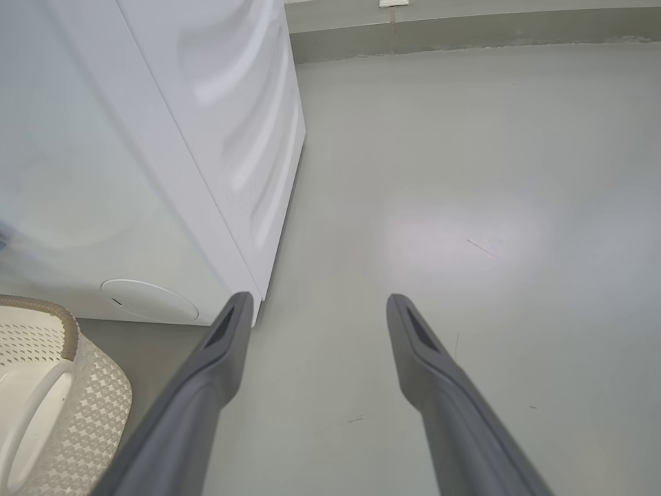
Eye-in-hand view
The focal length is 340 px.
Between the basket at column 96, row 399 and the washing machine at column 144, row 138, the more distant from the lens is the basket.
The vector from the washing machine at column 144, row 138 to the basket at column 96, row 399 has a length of 26.0 cm.
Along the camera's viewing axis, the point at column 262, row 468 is 32.6 cm out.
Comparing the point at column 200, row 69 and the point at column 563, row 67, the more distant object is the point at column 563, row 67.
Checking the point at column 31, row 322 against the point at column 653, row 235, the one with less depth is the point at column 31, row 322.
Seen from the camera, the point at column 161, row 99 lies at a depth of 21.9 cm.
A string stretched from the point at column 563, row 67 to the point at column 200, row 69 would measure 77.0 cm.
